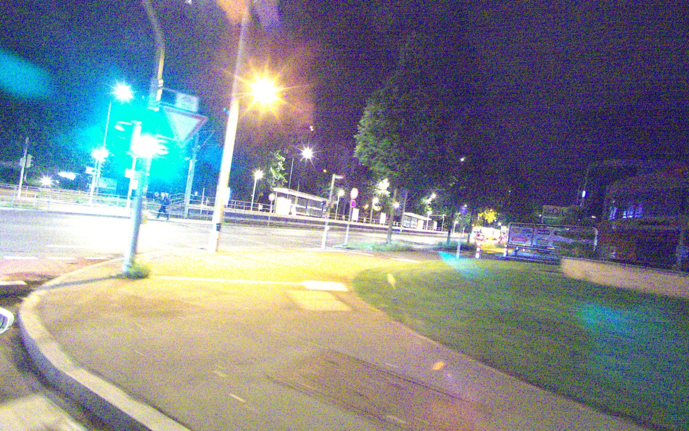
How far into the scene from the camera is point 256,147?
175 ft

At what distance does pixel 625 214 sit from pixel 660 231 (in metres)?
7.56

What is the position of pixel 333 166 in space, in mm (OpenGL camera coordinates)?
(-2589, 11268, -71359)

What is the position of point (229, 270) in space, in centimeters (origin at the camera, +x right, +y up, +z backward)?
(-277, -103, -836)

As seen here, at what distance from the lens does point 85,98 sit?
40.5 metres

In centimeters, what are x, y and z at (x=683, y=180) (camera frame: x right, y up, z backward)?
(3849, 496, -4045)

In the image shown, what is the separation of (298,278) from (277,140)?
50994mm

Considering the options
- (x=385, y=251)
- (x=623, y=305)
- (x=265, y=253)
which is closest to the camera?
(x=623, y=305)

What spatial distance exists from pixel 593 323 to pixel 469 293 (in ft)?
6.70

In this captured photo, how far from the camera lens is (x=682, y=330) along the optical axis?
15.3 ft

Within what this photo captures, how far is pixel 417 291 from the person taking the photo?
7081 millimetres

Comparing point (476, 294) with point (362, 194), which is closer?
point (476, 294)

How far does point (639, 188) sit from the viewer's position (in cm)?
4558

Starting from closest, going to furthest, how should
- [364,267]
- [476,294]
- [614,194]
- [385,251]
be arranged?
[476,294] < [364,267] < [385,251] < [614,194]

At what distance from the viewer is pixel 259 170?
54.0 meters

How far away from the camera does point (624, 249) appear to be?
174 ft

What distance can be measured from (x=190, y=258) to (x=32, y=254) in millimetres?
3388

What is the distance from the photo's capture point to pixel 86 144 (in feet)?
136

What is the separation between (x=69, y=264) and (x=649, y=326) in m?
10.4

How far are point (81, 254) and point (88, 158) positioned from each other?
137ft

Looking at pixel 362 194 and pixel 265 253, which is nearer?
pixel 265 253

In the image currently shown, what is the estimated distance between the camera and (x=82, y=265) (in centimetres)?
772

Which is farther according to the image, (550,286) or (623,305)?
(550,286)
